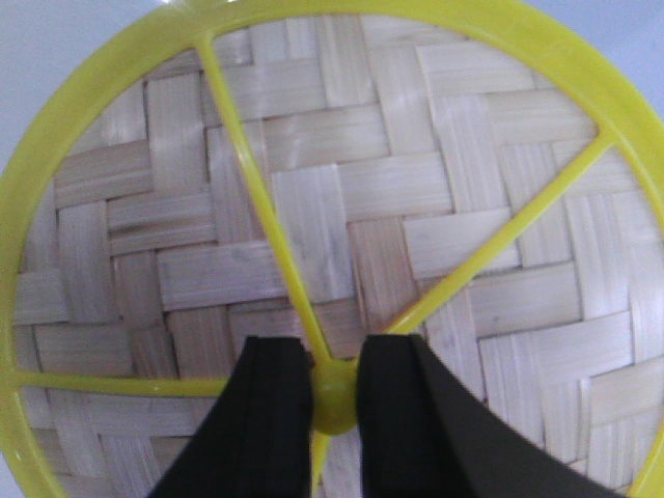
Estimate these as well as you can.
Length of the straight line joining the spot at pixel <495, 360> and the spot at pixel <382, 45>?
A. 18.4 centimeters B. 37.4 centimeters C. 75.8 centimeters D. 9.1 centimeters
D
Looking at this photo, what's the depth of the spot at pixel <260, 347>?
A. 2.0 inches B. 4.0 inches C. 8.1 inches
B
